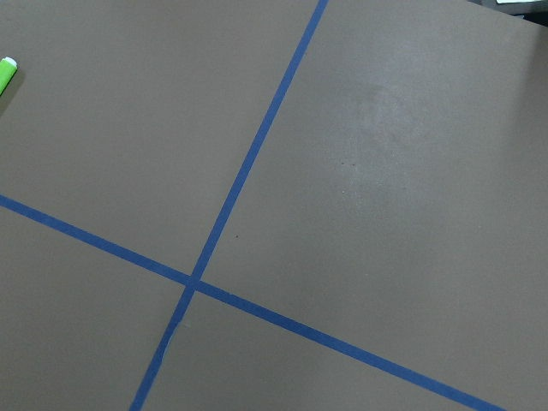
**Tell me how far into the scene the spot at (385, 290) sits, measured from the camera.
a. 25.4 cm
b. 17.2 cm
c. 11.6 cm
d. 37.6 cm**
d.

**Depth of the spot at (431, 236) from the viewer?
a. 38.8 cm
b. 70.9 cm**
a.

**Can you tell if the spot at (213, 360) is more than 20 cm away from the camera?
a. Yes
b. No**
a.

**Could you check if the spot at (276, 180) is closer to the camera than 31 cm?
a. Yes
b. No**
b.

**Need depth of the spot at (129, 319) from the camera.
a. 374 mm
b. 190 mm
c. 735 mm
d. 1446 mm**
a.

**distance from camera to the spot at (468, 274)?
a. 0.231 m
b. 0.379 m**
b.

